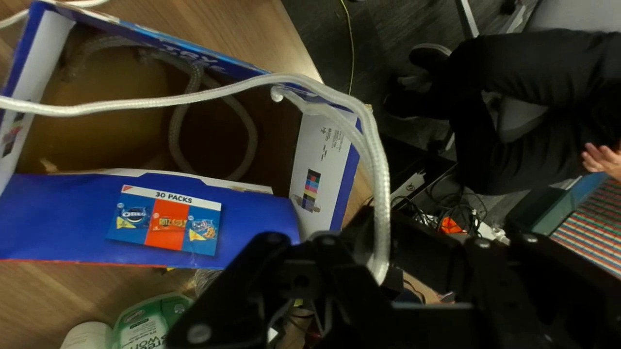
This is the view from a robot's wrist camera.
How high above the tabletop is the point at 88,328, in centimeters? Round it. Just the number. 2
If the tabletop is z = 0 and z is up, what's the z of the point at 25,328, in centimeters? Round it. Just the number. 0
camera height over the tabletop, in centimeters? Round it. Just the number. 48
